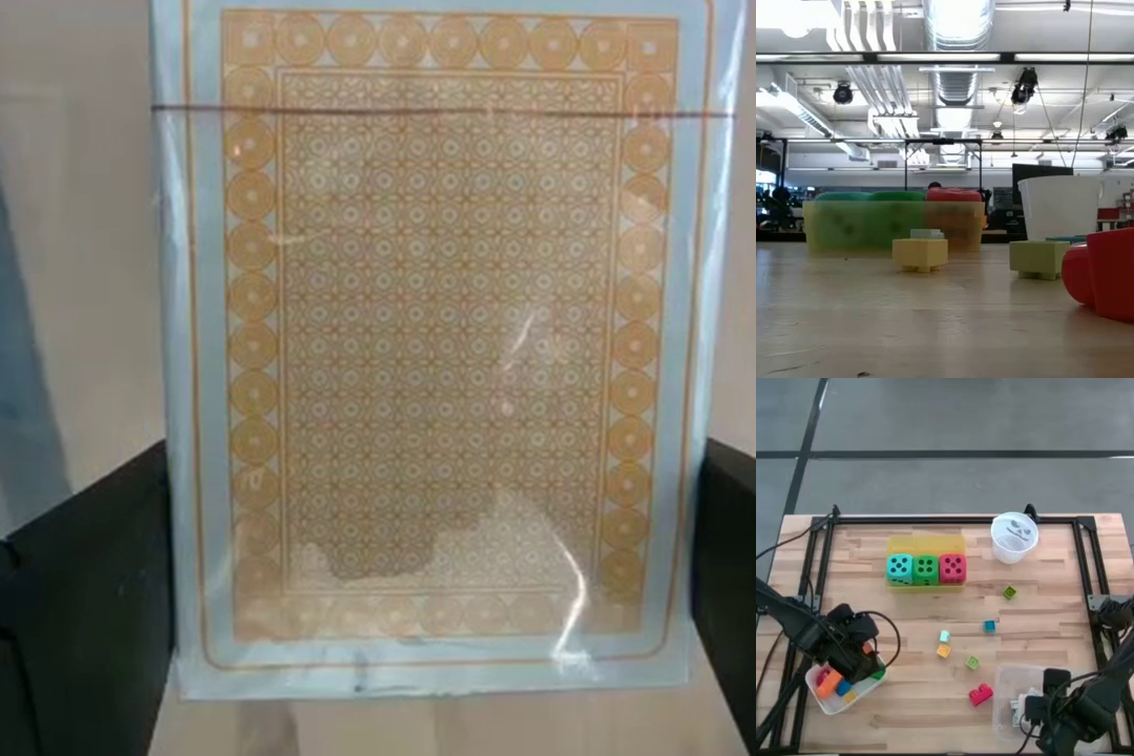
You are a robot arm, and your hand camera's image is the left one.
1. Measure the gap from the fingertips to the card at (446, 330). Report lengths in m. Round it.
About 0.03 m straight-line.
